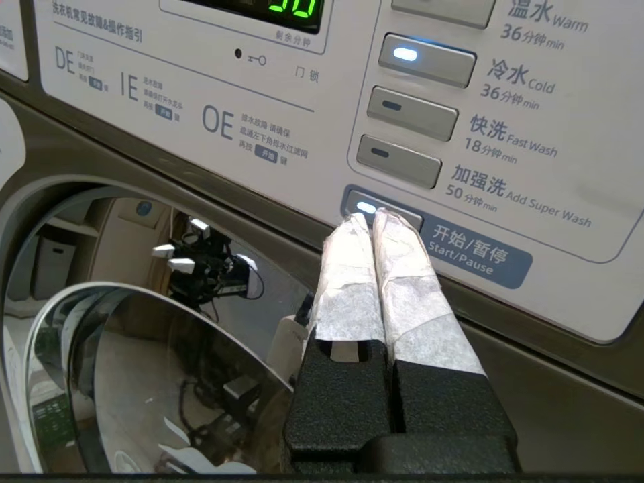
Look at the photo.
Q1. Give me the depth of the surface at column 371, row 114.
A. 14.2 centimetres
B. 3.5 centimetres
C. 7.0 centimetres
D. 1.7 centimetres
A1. A.

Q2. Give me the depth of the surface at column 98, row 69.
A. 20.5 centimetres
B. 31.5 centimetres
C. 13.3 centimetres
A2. A.

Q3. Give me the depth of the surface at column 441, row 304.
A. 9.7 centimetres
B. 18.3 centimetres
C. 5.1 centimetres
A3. A.

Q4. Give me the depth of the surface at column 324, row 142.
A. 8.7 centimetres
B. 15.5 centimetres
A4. B.

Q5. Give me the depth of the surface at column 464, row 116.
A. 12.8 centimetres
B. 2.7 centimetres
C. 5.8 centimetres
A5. A.

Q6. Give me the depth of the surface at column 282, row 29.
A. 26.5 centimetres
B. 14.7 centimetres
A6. B.

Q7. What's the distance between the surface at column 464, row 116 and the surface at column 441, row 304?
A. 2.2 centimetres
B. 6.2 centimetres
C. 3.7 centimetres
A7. B.

